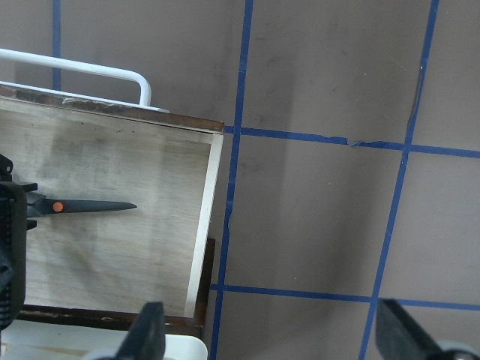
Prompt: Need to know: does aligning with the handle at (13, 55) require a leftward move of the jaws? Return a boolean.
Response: true

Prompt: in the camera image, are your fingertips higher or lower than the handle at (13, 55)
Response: lower

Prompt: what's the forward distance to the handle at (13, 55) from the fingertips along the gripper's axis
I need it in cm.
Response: 17

